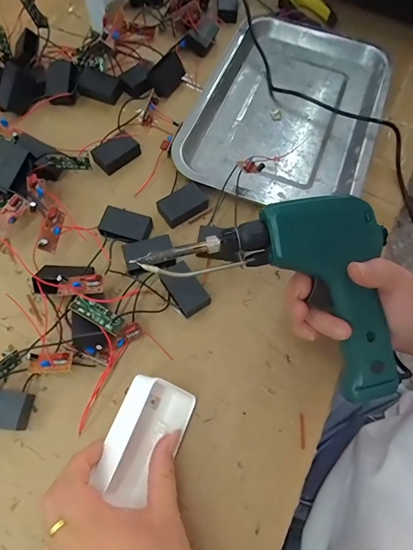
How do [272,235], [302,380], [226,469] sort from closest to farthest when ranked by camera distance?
[272,235]
[226,469]
[302,380]

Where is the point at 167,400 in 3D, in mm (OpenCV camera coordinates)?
(-33, 106, 288)

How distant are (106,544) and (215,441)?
0.113m

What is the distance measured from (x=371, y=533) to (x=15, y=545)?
0.843 feet

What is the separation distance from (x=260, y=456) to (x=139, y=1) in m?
0.605

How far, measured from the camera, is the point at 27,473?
0.273 meters

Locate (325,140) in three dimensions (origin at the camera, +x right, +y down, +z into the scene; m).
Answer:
(0.146, -0.166, 0.422)

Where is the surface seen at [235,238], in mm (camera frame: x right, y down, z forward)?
(21, -27, 255)

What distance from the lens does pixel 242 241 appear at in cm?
25.5

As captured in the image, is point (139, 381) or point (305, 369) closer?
point (139, 381)

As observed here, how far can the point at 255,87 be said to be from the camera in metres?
0.448

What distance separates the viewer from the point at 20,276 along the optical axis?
1.113ft

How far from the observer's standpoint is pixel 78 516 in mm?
206

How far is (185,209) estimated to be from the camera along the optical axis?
365 mm

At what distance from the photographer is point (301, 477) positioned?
0.913ft

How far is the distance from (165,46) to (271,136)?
0.228 metres

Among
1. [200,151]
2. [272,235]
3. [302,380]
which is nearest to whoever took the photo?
[272,235]

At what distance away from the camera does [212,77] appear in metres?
0.435

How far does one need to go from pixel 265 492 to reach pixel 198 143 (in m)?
0.358

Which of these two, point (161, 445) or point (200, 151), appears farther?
point (200, 151)

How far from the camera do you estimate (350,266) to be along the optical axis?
0.812ft

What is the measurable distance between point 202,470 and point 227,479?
22mm
